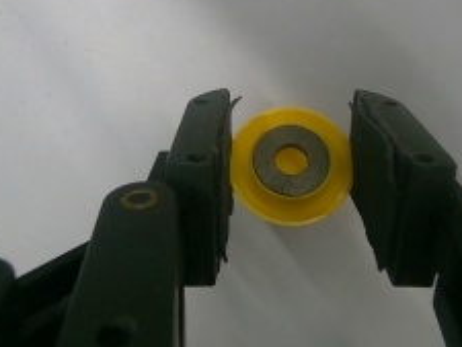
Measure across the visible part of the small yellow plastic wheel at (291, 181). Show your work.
Actual size ≈ 2.3 cm
Edge pixels: (291, 107), (291, 224)
Size in pixels = 224 − 107 = 117 px
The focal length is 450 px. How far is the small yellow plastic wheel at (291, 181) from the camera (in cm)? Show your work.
Depth = focal length × actual size ÷ size in pixels = 450 × 2.3 ÷ 117 = 8.8 cm
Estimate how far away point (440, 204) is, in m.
0.07
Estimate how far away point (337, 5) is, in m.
0.14
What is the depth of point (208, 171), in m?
0.07
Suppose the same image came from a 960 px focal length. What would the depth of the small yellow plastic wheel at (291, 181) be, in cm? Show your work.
Depth = focal length × actual size ÷ size in pixels = 960 × 2.3 ÷ 117 = 18.9 cm
